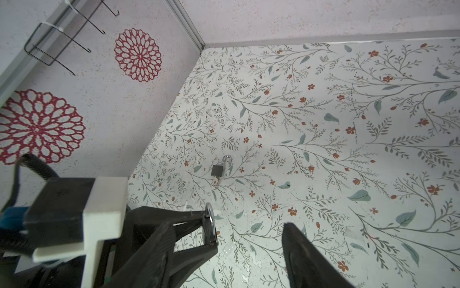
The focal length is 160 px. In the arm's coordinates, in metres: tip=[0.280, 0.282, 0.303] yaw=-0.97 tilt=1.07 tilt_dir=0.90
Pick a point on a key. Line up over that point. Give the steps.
Key: at (215, 183)
Spot straight below the gripper: (297, 236)
Offset right in the image: about -0.184 m
Offset up in the image: about 0.122 m
Image right, in the arm's axes = (cos(yaw), sin(yaw)) = (cos(-0.97), sin(-0.97)) = (0.565, -0.825)
Image up, in the arm's axes = (-sin(yaw), cos(yaw)) = (0.825, 0.565)
Move = offset right * image right + offset up * image up = -0.184 * (0.565, -0.825) + 0.122 * (0.825, 0.565) = (-0.003, 0.221) m
New position = tip + move = (0.280, 0.282) + (-0.003, 0.221) = (0.277, 0.503) m
Length of the move = sqrt((-0.003)^2 + 0.221^2) = 0.221 m
Lined up to begin with (within 0.02 m)? 0.221 >= 0.02, so no
